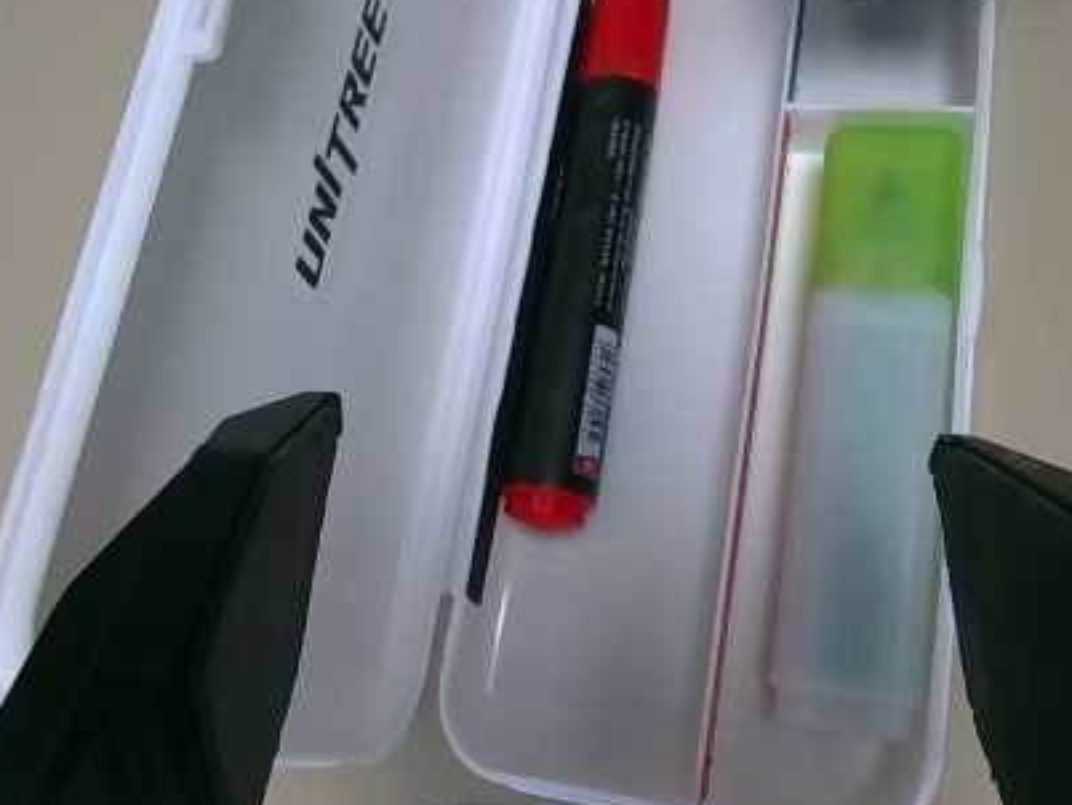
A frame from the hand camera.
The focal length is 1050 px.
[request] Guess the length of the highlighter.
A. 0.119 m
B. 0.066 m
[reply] A
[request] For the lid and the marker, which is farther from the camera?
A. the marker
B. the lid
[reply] A
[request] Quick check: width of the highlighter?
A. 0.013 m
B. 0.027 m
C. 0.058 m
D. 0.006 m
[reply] B
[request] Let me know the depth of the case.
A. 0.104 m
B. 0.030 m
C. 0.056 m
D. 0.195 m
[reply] D
